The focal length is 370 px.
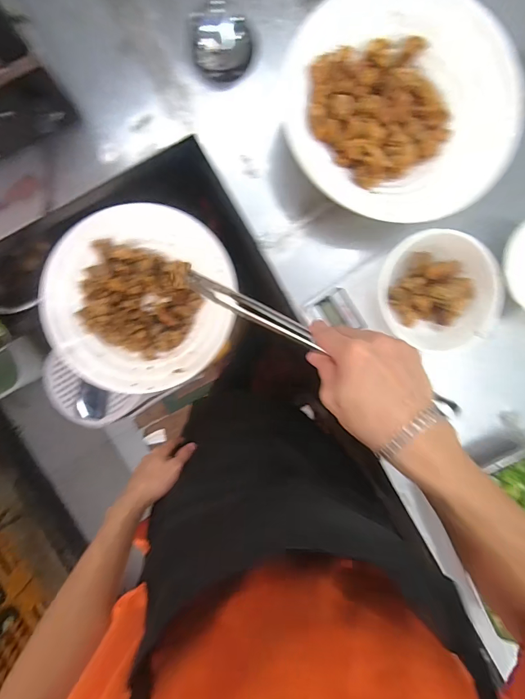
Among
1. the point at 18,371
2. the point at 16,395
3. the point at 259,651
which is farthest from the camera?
the point at 16,395

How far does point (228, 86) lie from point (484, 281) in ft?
1.468

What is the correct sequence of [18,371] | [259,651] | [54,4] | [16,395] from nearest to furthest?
[259,651] → [54,4] → [18,371] → [16,395]

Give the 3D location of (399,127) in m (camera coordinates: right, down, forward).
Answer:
(0.190, -0.307, 0.492)

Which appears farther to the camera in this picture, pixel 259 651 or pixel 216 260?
pixel 216 260

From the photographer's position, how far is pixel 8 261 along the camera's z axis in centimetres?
94.3

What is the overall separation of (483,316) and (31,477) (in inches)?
66.71

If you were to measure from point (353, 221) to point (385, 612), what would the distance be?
450 millimetres

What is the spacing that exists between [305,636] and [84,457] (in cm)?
148.8

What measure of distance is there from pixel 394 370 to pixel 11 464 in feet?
5.506

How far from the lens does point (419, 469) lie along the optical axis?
0.276 m

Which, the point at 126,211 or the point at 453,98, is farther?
the point at 126,211

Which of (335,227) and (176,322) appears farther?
(176,322)

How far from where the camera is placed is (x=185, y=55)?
0.507m

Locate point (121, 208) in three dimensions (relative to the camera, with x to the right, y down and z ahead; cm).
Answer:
(-22.8, -23.0, 59.2)

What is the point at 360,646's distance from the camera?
0.222m

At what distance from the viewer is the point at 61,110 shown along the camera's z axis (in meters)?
0.461

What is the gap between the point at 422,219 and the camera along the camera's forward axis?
44.2cm

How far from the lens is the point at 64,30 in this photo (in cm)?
48.1

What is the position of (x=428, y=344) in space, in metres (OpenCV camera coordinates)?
(0.212, -0.007, 0.464)

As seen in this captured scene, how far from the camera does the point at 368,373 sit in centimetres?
28.7

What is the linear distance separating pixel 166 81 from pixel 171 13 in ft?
0.317

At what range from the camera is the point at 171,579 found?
1.006 feet
